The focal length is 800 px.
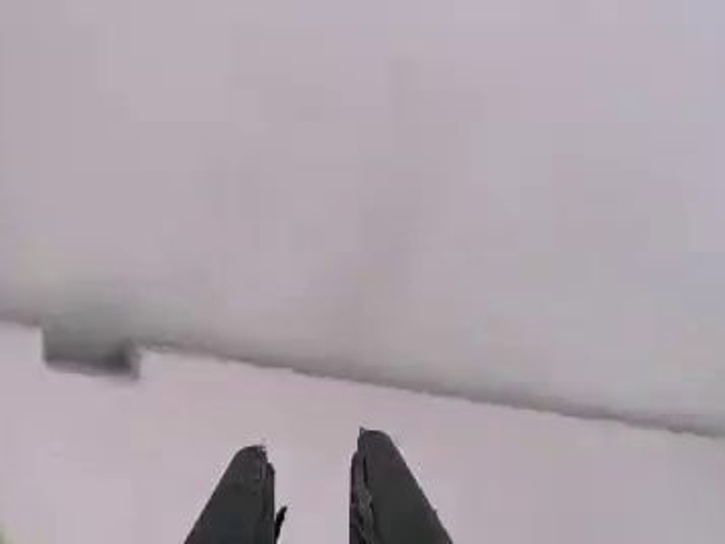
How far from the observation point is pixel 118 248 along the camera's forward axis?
1.660ft

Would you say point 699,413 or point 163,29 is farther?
point 699,413

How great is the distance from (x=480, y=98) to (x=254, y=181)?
0.159 metres

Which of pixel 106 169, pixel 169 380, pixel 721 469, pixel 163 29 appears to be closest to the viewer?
pixel 163 29

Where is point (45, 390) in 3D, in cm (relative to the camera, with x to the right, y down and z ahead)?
(-19.3, 7.2, 47.8)

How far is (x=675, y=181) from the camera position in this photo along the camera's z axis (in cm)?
65.0

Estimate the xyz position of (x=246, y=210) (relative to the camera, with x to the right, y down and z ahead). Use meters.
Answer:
(-0.077, -0.041, 0.520)

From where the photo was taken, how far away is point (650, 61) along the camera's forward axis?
1.811 feet

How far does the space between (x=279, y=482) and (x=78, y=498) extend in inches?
5.54

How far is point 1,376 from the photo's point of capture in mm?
465

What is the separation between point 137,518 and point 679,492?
1.949ft

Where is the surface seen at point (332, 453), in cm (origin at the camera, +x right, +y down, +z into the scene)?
(-2.3, 12.9, 58.4)

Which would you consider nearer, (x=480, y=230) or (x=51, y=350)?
(x=51, y=350)

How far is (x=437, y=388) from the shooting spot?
74.2cm

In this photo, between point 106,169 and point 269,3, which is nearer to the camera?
point 269,3

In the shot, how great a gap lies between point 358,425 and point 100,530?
0.774ft

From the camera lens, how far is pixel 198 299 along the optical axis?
0.561m

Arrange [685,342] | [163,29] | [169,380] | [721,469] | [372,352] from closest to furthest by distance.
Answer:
[163,29], [169,380], [372,352], [685,342], [721,469]

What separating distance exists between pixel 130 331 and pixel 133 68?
0.211 metres

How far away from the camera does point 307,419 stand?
0.597 metres

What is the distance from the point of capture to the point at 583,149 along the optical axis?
1.937ft

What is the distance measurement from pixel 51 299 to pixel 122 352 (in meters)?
0.062

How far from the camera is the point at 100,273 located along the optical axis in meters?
0.514
